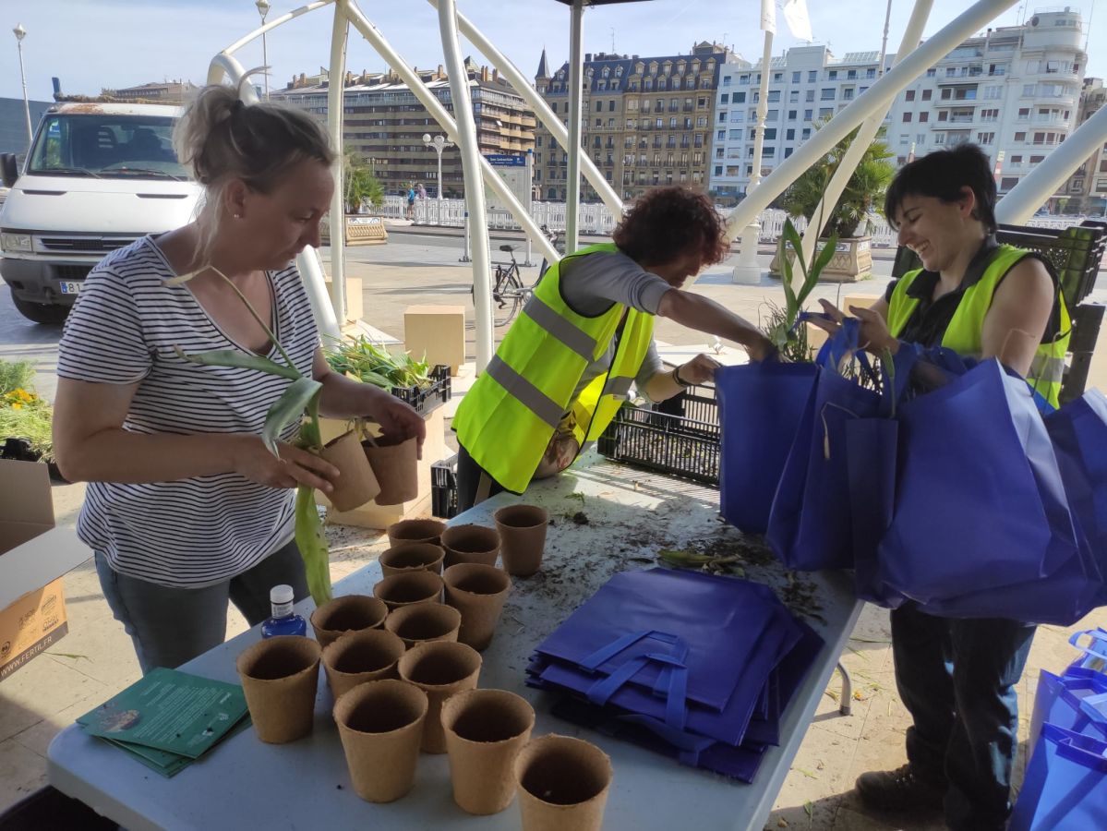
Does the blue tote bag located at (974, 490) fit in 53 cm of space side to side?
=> yes
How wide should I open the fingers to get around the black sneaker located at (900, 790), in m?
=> 0.107 m
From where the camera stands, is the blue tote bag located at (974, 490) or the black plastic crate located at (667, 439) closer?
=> the blue tote bag
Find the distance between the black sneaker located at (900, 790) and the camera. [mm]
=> 2163 mm
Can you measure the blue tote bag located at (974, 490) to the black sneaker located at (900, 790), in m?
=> 1.101 m
